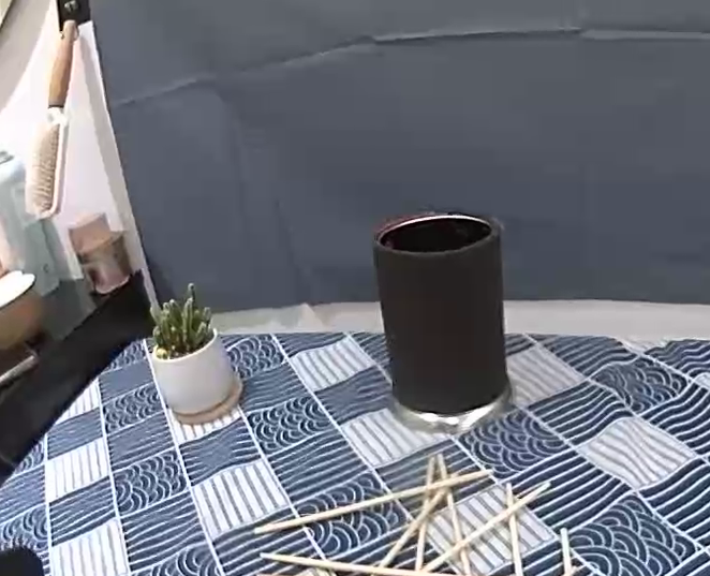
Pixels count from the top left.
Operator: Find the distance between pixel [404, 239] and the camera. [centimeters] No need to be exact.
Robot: Looks like 59 centimeters.
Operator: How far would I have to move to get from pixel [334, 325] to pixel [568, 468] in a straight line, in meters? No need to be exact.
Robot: They're about 0.42 meters apart.
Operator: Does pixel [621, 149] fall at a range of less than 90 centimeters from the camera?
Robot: yes
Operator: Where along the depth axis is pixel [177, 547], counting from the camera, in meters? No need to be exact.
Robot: Maybe 0.49 meters.
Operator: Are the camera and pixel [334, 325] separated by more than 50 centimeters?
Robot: yes
